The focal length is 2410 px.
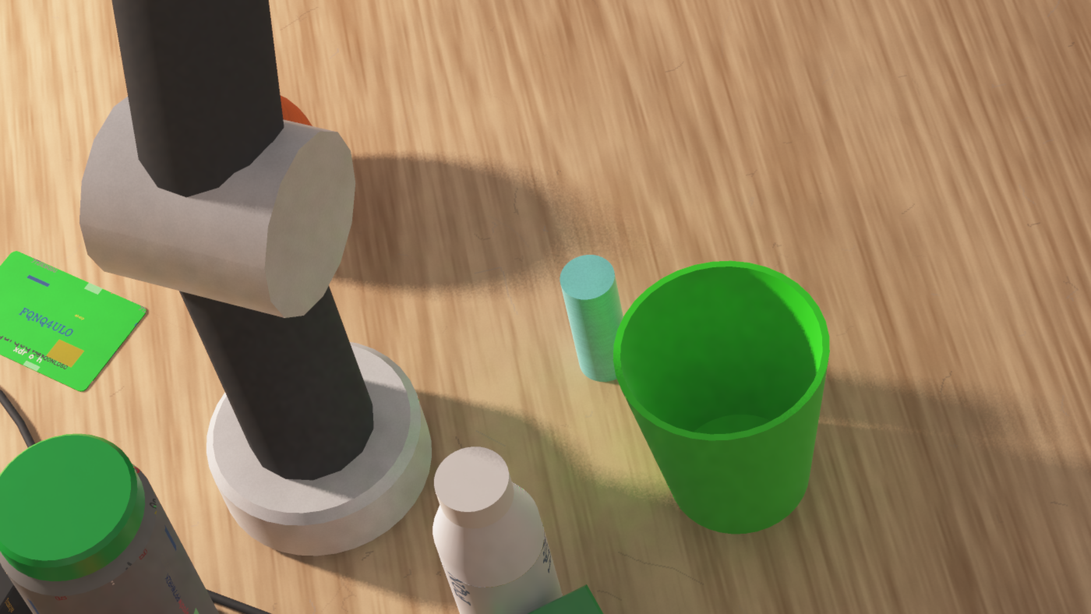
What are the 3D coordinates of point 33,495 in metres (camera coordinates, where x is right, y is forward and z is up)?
(-0.201, 0.948, -0.074)

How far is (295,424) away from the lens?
1027 mm

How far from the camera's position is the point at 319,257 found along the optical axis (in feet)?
3.11

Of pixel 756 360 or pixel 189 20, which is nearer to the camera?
pixel 189 20

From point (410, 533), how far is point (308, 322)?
141 mm

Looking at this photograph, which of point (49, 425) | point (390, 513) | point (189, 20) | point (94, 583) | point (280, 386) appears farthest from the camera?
point (49, 425)

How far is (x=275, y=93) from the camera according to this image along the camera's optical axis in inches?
35.80

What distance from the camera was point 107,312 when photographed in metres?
1.18

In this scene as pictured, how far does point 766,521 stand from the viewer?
3.446 feet

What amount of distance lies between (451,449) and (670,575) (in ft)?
0.40

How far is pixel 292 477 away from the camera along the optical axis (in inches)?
41.87

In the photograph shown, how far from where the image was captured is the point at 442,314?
3.770 ft

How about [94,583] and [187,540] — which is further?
[187,540]

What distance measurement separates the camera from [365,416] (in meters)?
1.06

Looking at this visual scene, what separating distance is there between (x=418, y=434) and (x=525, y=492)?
0.10 m

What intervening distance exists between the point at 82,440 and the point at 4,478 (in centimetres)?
3.4

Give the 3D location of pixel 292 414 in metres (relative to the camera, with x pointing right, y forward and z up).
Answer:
(-0.107, 1.021, -0.045)
